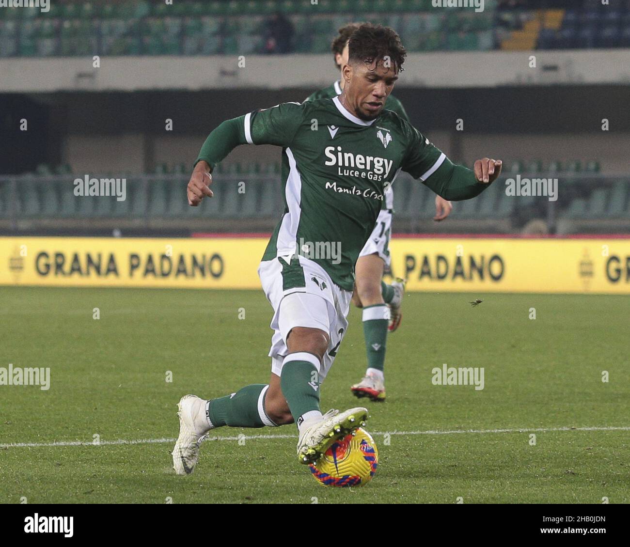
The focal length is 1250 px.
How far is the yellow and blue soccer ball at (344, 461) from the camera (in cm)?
474.6
